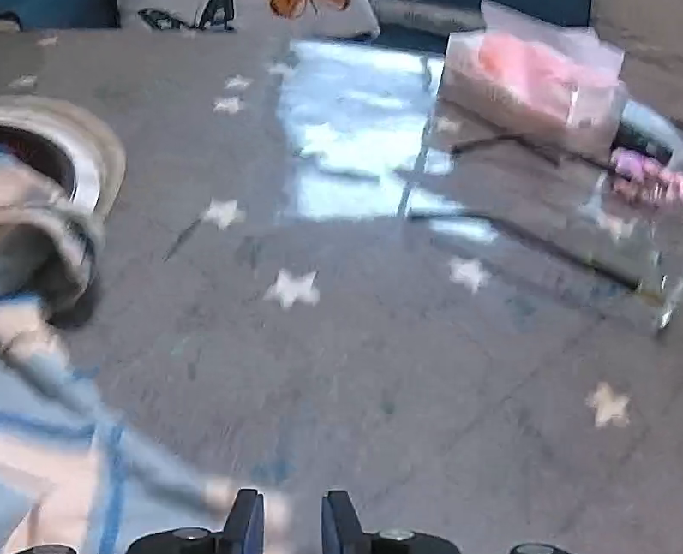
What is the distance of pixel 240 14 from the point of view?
4.492 ft

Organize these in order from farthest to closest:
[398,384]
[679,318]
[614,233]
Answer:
[614,233] → [679,318] → [398,384]

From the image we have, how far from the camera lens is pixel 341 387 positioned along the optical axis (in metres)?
0.23

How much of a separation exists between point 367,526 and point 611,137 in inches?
14.67

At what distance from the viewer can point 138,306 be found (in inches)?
9.98

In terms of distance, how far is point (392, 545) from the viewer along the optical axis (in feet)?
0.31

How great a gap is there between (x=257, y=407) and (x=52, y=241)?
10.4 centimetres

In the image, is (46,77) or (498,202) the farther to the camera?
(46,77)

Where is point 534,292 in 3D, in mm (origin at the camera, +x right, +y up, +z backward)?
(92, -6, -297)

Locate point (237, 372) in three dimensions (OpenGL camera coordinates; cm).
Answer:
(-3.8, -3.5, -23.1)

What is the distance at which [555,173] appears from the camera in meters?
0.41

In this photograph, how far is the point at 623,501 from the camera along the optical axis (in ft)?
0.68

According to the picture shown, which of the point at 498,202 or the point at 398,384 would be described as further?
the point at 498,202

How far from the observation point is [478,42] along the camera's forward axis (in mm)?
450

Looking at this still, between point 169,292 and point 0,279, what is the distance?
0.07 m

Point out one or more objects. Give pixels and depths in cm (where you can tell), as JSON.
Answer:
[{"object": "round grey star-print table", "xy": [422, 359], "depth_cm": 25.0}, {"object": "pink hair tie", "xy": [649, 183]}, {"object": "clear plastic sheet", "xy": [593, 222]}, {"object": "pink tissue box", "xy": [533, 89], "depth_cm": 41.8}]

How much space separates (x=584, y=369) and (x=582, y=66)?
256 millimetres

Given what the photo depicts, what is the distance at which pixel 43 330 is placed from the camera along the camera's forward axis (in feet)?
0.73
